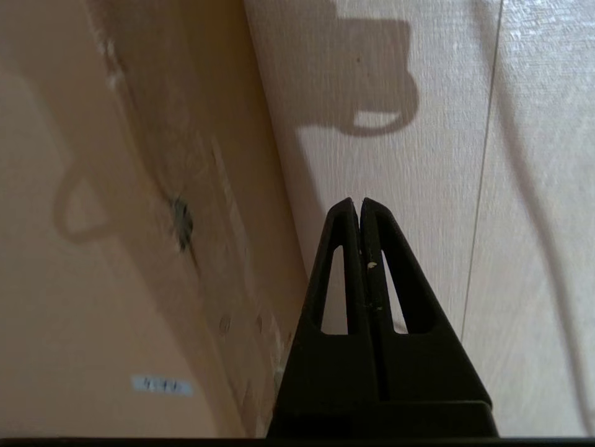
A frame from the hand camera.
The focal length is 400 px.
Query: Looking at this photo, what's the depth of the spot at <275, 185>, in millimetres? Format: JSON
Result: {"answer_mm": 296}
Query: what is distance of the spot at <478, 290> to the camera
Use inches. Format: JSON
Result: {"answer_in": 12.5}
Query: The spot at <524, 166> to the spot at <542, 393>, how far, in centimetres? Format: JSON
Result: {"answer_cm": 24.0}
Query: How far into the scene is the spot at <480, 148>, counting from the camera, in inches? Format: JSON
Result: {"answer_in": 10.2}
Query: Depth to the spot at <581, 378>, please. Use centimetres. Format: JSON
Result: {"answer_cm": 34.0}
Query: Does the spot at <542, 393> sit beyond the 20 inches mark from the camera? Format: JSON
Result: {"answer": false}
